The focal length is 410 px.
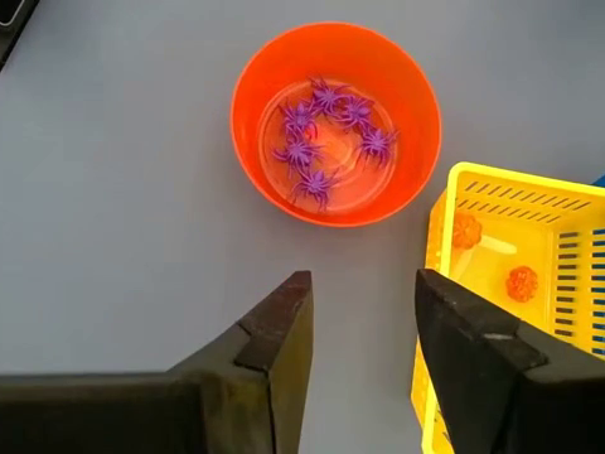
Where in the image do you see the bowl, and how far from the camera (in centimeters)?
(335, 120), 26.5 centimeters

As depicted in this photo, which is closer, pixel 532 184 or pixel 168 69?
pixel 532 184

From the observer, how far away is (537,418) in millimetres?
53

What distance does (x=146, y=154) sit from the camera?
257 millimetres

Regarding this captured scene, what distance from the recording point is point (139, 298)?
243 mm

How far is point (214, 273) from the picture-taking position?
24.9 centimetres

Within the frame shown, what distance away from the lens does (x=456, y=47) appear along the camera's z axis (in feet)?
0.944

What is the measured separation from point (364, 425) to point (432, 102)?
0.195 metres

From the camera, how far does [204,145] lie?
261 millimetres

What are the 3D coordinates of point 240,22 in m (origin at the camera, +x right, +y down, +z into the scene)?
(-0.042, -0.137, 0.276)

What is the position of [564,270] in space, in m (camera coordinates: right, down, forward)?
(0.170, 0.028, 0.256)

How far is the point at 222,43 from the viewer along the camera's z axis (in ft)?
0.895

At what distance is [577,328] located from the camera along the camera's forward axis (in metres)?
0.239

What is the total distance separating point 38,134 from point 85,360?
0.137m

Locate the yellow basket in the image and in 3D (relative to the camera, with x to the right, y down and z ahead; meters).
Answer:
(527, 252), at (0.151, 0.017, 0.266)

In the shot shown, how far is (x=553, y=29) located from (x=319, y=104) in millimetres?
194

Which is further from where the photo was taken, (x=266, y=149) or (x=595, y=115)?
(x=595, y=115)

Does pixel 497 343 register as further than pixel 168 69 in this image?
No

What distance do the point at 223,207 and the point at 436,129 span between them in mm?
135
